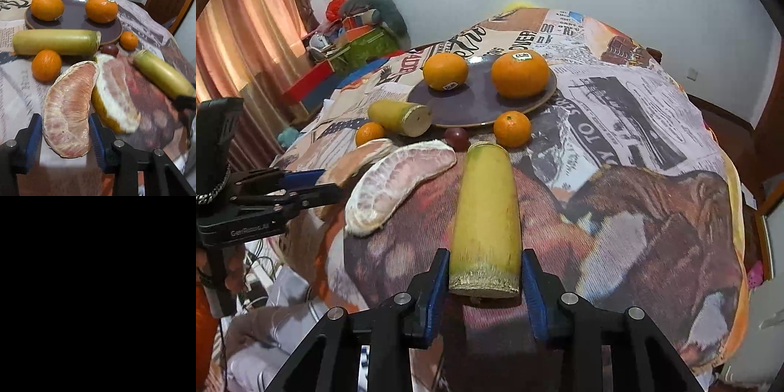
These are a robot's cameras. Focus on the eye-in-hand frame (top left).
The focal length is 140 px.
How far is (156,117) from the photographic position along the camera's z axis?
168mm

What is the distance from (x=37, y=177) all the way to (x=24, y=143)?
5.6cm

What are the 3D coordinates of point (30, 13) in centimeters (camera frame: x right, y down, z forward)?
(-11.9, -15.9, 20.0)

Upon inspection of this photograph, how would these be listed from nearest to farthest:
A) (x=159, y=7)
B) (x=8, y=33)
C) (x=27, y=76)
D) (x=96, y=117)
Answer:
(x=96, y=117) < (x=27, y=76) < (x=8, y=33) < (x=159, y=7)

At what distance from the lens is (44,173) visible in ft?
0.347

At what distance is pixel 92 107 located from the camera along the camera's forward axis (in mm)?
149

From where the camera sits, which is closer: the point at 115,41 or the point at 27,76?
the point at 27,76

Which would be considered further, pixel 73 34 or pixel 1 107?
pixel 73 34

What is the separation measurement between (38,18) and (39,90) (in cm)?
14.7

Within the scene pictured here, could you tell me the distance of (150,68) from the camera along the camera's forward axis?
0.190 m

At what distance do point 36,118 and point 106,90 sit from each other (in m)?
0.077

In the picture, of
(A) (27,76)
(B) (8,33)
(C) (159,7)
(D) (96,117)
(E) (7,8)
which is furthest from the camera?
(C) (159,7)

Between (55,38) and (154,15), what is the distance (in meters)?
2.364

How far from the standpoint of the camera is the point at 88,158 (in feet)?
0.405

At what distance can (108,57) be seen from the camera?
0.631ft

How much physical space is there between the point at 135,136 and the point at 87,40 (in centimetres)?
12.4

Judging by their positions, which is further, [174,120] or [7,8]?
[7,8]

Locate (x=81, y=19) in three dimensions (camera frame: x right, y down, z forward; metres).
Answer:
(-0.028, -0.161, 0.249)

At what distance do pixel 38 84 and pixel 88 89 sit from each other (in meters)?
0.061

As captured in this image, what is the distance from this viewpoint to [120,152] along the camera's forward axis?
0.076 meters

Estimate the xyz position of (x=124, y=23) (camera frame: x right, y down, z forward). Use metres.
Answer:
(0.070, -0.170, 0.285)

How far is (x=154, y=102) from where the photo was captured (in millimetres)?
180

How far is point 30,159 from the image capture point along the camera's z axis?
0.219 feet
